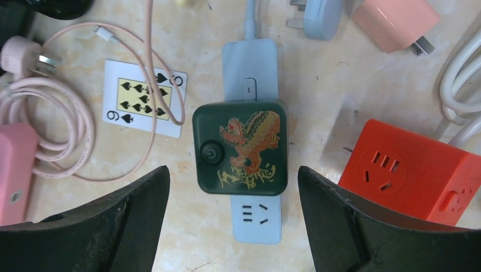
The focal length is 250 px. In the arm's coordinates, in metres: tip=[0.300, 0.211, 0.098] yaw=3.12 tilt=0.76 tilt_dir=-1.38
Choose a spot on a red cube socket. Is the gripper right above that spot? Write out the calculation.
Red cube socket: pixel (408, 172)
Where the gripper would land: (234, 171)
Offset right in the image ~ 0.103 m
Offset up in the image ~ 0.000 m
Image right, in the arm's axes = (cos(yaw), sin(yaw)) = (cos(3.12), sin(3.12)) = (-1.000, 0.022)
Image up, in the arm's axes = (-sin(yaw), cos(yaw)) = (-0.022, -1.000)
Move = offset right * image right + offset up * image up = 0.103 * (-1.000, 0.022) + 0.000 * (-0.022, -1.000) = (-0.103, 0.002) m
Goal = tip + move = (0.300, 0.211) + (-0.103, 0.002) = (0.197, 0.213) m
Distance to move = sqrt((-0.103)**2 + 0.002**2) = 0.103 m
Lined up (within 0.02 m)? 0.103 >= 0.02, so no
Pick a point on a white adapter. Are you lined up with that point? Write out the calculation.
White adapter: pixel (323, 11)
Where the gripper would land: (234, 171)
Offset right in the image ~ 0.053 m
Offset up in the image ~ 0.103 m
Image right, in the arm's axes = (cos(yaw), sin(yaw)) = (cos(3.12), sin(3.12)) = (-1.000, 0.022)
Image up, in the arm's axes = (-sin(yaw), cos(yaw)) = (-0.022, -1.000)
Move = offset right * image right + offset up * image up = 0.053 * (-1.000, 0.022) + 0.103 * (-0.022, -1.000) = (-0.055, -0.102) m
Goal = tip + move = (0.300, 0.211) + (-0.055, -0.102) = (0.245, 0.109) m
Distance to move = sqrt((-0.055)**2 + (-0.102)**2) = 0.116 m
Lined up (within 0.02 m)? 0.116 >= 0.02, so no
